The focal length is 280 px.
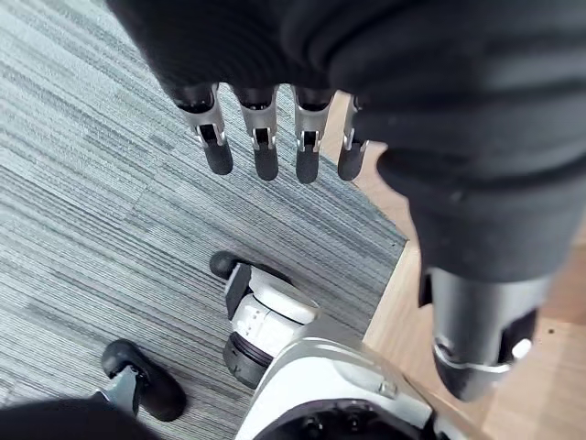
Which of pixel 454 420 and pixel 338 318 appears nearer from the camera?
pixel 454 420

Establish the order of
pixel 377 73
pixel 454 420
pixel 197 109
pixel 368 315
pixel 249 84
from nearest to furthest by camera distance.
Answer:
pixel 377 73, pixel 249 84, pixel 197 109, pixel 454 420, pixel 368 315

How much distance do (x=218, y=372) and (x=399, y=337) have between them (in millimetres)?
406

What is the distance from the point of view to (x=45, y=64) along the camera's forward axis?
524 millimetres

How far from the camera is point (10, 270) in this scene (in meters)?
0.489

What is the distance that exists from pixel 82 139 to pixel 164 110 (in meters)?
0.160

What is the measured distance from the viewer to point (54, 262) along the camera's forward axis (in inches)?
20.10

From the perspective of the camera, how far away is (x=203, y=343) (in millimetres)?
579

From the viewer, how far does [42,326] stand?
1.634 feet

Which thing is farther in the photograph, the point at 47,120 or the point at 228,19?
the point at 47,120

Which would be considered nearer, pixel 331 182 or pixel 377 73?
pixel 377 73

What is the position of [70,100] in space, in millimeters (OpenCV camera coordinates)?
(-444, -244, 533)

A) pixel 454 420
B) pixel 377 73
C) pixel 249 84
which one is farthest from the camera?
pixel 454 420

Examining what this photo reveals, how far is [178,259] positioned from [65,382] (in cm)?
28.5

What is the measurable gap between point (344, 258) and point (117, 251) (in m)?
0.485

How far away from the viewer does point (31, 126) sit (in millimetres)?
512

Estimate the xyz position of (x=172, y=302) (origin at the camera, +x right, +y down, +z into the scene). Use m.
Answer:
(-0.262, 0.151, 0.565)

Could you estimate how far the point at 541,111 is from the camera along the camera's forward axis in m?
0.036

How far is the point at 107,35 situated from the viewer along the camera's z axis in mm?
560

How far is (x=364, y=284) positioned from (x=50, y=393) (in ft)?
2.164

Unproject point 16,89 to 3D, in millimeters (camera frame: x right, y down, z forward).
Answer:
(-528, -256, 507)

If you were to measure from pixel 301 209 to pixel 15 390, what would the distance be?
2.061ft

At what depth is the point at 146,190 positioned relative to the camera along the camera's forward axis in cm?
56.4
